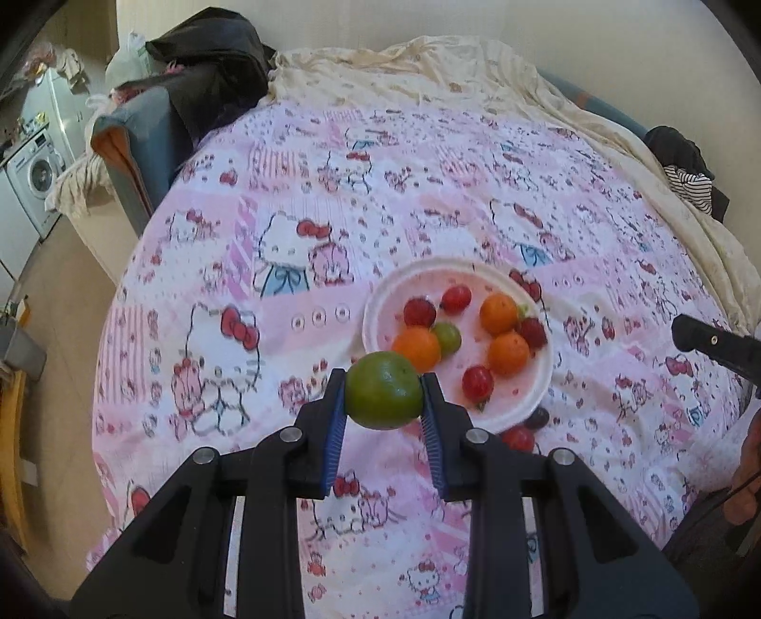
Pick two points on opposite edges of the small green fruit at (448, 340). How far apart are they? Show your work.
Actual size ~ 3.2 cm
Opposite edges: (442, 322), (453, 354)
Size in the image = sqrt((453 - 442)**2 + (354 - 322)**2) = 34 px
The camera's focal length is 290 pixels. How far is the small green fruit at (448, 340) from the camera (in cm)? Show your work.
Distance from the camera = focal length * actual size / size in the image = 290 * 3.2 / 34 = 27.3 cm
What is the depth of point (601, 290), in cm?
32.7
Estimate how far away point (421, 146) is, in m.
0.513
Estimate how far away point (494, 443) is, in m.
0.072
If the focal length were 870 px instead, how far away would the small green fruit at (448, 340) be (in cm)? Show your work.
Distance from the camera = focal length * actual size / size in the image = 870 * 3.2 / 34 = 81.9 cm
